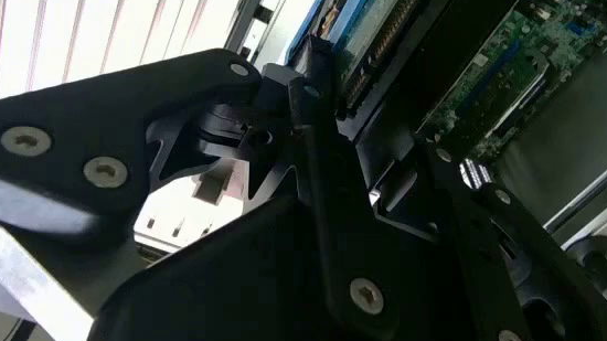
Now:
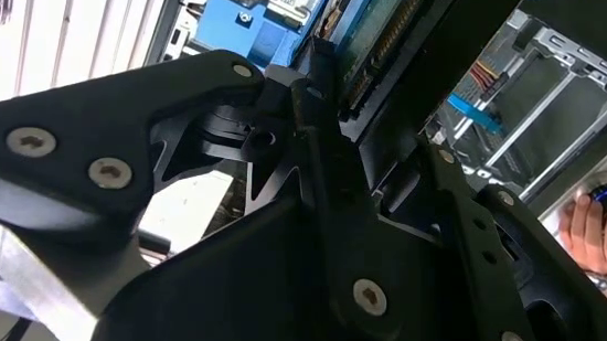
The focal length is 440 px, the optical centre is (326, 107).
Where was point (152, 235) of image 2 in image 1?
hidden
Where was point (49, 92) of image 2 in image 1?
on the gripper
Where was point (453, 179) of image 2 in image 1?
on the gripper
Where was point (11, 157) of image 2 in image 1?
on the gripper
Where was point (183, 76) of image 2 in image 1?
on the gripper
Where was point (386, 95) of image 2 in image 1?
moved
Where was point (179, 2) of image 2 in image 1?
out of view
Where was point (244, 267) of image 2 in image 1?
on the gripper
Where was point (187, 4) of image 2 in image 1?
out of view
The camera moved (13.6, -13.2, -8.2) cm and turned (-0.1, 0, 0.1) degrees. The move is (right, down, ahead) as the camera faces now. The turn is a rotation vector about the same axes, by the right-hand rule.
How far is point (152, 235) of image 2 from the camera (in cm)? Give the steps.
In image 1: hidden, so can't triangulate
Estimated depth ≈ 43.8 cm
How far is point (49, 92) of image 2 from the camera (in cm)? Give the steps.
In image 1: it moves with the camera, so can't triangulate
Estimated depth ≈ 7.5 cm
